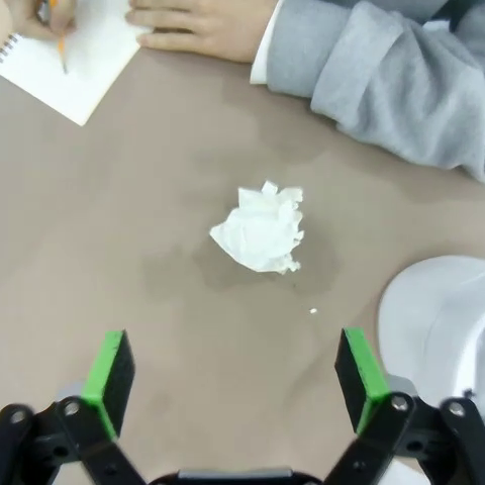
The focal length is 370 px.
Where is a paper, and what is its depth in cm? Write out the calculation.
Location: (259, 234)
Edge pixels: (252, 268), (262, 188)
Span in the image = sqrt((262 - 252)^2 + (268 - 188)^2) = 81 px
True span: about 6.1 cm
Distance from the camera = focal length * true span / span in the image = 370 * 6.1 / 81 = 27.9 cm
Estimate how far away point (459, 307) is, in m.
0.217
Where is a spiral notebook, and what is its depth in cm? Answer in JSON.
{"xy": [101, 47], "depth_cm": 27.8}
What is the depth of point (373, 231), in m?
0.318
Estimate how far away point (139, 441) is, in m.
0.321
